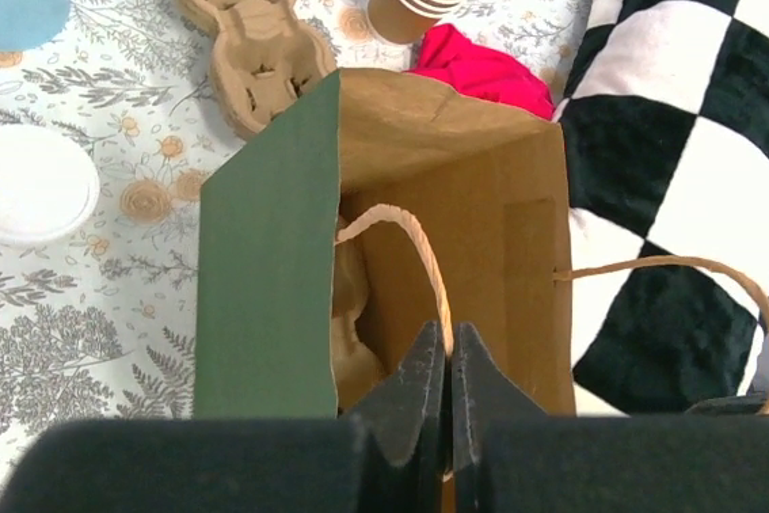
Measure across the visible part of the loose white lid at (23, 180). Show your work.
True span ≈ 9.4 cm
Edges: (23, 124), (23, 246)
Span in the image = 246 - 124 = 122 px
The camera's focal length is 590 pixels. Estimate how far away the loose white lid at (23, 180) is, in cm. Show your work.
Depth = focal length × true span / span in the image = 590 × 9.4 / 122 = 45.5 cm
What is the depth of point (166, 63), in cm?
53.1
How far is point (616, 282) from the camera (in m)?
0.528
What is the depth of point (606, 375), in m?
0.523
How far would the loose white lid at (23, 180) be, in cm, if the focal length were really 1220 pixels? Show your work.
Depth = focal length × true span / span in the image = 1220 × 9.4 / 122 = 94.0 cm
